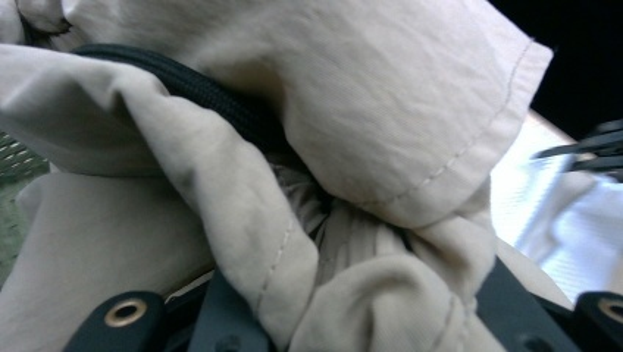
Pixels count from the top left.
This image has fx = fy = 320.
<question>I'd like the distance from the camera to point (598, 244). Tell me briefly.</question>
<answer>Looking through the camera, point (598, 244) is about 42 centimeters away.</answer>
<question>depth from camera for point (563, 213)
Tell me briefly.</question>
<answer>From where the picture was taken, point (563, 213) is about 43 centimeters away.</answer>
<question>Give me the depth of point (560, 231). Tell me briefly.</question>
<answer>From the viewpoint of this photo, point (560, 231) is 42 centimeters away.</answer>
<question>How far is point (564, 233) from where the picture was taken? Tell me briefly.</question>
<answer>Relative to the camera, point (564, 233) sits at a depth of 42 centimeters.</answer>
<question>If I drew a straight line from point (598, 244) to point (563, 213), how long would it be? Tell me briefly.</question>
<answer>From point (598, 244) to point (563, 213) it is 5 centimeters.</answer>
